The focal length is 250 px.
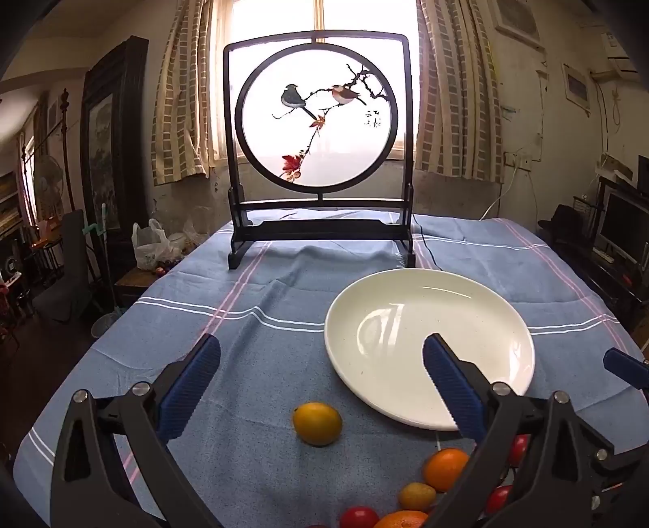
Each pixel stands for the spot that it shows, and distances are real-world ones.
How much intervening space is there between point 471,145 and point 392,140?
0.67 metres

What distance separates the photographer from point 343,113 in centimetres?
39.0

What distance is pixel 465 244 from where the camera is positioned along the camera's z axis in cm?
51.8

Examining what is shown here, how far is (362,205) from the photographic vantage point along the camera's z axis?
1.507 feet

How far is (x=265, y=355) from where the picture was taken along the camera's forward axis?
0.27m

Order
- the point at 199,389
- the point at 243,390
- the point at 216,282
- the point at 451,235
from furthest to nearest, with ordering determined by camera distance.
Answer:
the point at 451,235 > the point at 216,282 > the point at 243,390 > the point at 199,389

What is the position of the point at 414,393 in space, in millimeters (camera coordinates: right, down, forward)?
(91, 123, 208)

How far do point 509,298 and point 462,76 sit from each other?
944 mm

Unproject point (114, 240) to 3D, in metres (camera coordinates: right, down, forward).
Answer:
(-1.274, -0.168, 1.142)

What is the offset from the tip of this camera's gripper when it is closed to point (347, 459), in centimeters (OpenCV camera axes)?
(2.2, 12.4, 2.9)

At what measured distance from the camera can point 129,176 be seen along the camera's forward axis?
1039 millimetres

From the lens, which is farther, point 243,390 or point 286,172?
point 286,172

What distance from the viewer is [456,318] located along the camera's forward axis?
0.978 ft

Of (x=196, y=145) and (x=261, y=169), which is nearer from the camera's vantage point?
(x=261, y=169)

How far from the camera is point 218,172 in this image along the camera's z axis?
3.826ft

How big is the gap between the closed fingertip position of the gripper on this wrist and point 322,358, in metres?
0.15

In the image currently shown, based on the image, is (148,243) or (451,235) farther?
(148,243)

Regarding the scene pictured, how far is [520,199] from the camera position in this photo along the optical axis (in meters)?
0.95

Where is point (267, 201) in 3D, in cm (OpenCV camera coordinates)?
(-10.6, -12.9, 47.3)

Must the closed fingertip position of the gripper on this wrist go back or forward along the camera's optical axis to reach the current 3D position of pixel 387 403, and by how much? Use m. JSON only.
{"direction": "forward", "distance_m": 0.069}

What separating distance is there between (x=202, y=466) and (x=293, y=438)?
0.09 m

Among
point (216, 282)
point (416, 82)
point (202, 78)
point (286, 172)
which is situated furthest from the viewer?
point (202, 78)

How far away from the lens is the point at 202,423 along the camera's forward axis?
181mm

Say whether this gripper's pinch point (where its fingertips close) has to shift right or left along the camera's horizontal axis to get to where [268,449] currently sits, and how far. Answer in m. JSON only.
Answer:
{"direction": "left", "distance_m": 0.044}

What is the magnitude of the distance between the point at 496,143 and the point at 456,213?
0.41 metres

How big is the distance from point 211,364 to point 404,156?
1.500 feet

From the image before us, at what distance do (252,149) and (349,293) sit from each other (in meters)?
0.31
